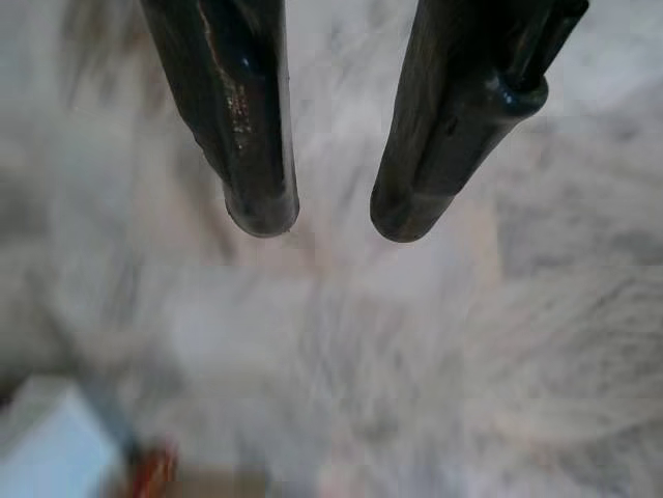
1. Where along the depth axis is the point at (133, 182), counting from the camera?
85.9 cm
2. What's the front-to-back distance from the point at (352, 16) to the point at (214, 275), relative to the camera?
31.3 cm
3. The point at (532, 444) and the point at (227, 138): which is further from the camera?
the point at (532, 444)
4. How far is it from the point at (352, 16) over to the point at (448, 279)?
49.6 cm
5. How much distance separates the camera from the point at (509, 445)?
97.8 cm
